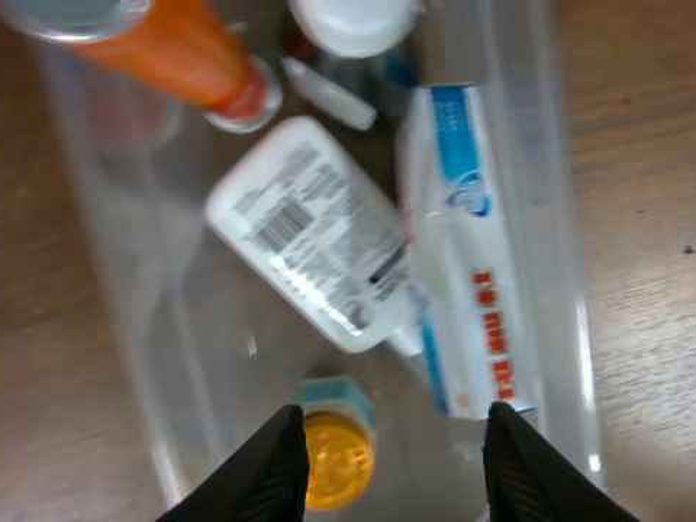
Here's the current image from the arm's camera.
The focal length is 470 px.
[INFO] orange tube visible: yes
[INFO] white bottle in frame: yes
